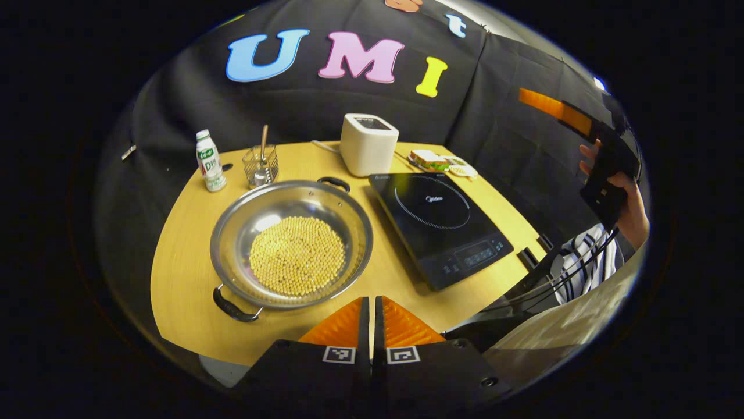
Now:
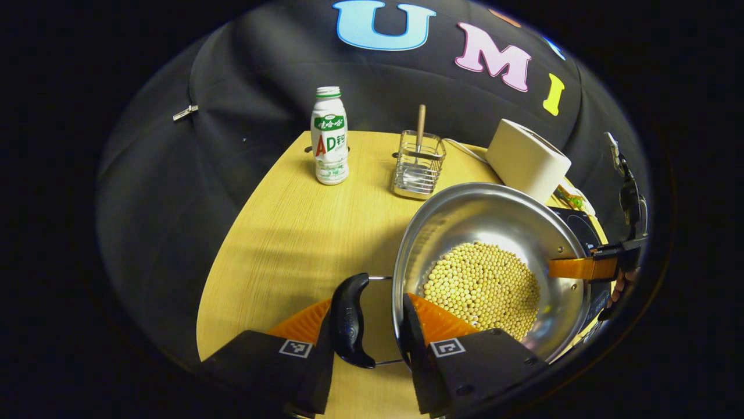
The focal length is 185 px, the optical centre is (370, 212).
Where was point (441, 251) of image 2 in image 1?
[252, 215]
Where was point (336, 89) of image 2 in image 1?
[205, 133]
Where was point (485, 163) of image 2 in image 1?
[337, 153]
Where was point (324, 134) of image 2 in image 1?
[203, 161]
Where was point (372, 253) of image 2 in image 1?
hidden
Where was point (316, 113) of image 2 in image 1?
[197, 149]
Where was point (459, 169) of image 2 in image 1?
[309, 163]
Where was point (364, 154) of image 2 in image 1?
[240, 167]
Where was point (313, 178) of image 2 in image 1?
[205, 189]
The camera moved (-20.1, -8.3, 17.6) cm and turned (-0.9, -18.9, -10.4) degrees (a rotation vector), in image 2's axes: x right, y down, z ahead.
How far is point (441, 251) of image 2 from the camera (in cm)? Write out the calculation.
Same point in image 1: (252, 215)
Lens distortion: too large to triangulate
Estimated depth ≈ 20.3 cm
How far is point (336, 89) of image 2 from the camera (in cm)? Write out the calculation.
Same point in image 1: (205, 133)
Lens distortion: too large to triangulate
Estimated depth ≈ 22.0 cm
